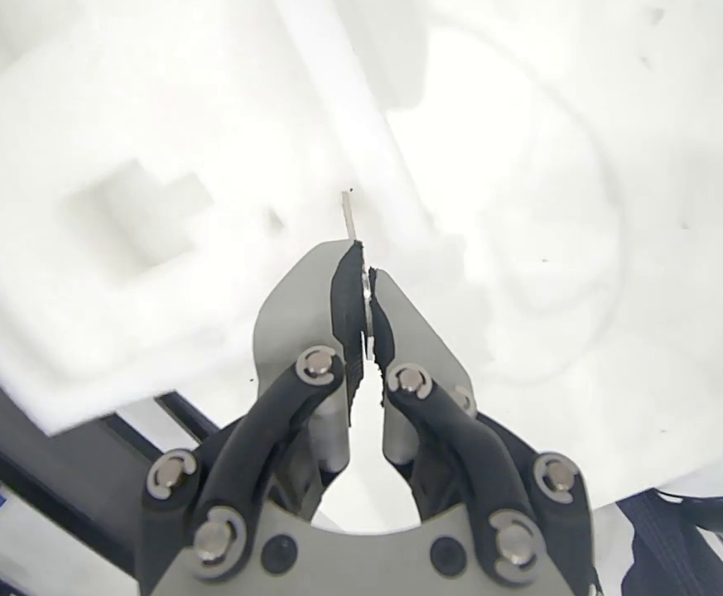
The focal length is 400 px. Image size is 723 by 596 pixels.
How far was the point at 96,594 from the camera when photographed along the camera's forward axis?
1.881m

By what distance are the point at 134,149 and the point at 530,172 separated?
0.162m

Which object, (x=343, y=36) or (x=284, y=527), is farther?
(x=343, y=36)

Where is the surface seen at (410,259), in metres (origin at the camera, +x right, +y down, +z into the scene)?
(0.024, -0.019, 0.192)

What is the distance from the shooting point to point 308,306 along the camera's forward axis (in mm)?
106

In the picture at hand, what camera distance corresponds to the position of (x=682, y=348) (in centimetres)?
20.0

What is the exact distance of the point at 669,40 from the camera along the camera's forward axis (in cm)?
13.7

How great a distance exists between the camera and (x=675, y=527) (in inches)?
27.53

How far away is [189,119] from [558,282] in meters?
0.178

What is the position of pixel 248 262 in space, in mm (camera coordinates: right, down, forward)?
(-50, -16, 175)

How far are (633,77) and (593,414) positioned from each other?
17.6 centimetres

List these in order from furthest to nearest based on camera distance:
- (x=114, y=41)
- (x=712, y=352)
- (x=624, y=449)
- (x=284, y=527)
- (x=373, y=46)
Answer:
(x=624, y=449) > (x=712, y=352) > (x=373, y=46) > (x=114, y=41) > (x=284, y=527)

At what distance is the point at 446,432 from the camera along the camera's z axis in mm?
79

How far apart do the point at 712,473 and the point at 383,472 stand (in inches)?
26.13

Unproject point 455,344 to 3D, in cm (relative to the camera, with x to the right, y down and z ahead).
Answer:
(5.0, 2.5, 21.3)

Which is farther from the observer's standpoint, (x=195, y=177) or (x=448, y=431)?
(x=195, y=177)

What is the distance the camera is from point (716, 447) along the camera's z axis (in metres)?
0.229

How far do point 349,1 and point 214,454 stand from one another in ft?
0.526

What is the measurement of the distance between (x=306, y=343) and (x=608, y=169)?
15.0 centimetres

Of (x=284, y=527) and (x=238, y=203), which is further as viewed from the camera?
(x=238, y=203)

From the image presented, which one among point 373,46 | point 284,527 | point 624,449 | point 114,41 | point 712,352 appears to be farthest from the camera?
point 624,449

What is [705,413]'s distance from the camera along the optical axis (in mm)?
219

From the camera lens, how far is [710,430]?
0.734ft
